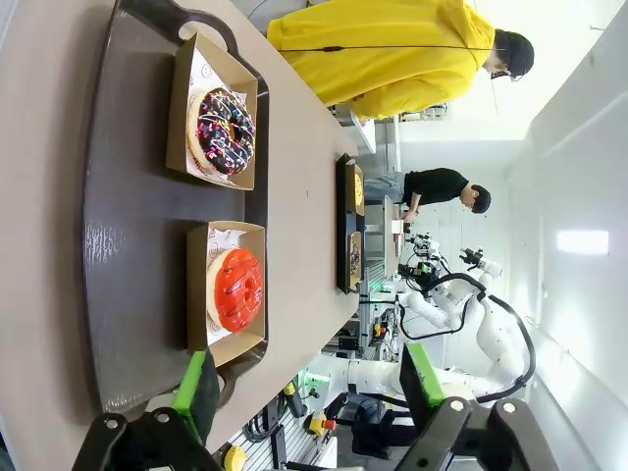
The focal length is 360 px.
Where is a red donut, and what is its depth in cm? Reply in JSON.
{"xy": [234, 275], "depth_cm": 37.4}
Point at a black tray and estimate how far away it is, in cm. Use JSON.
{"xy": [142, 205], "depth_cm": 28.7}
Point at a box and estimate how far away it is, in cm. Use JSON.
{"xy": [201, 64], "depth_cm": 33.5}
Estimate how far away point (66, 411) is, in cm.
19.3
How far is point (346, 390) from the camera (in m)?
1.109
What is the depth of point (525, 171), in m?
3.688
